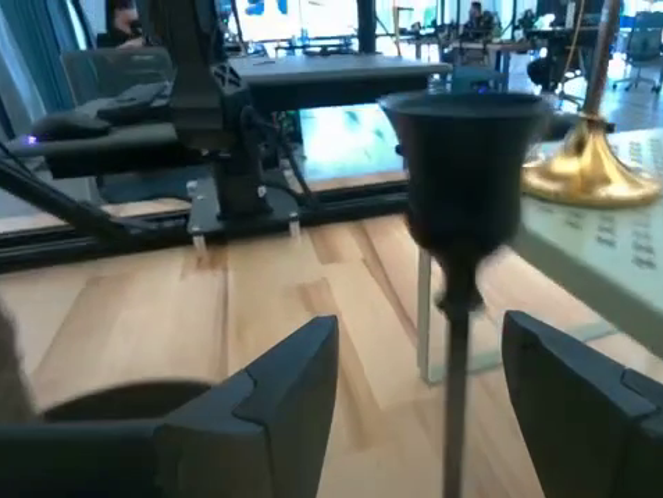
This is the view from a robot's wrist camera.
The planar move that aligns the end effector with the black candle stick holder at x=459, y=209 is 0.4 centimeters right and 3.4 centimeters up.
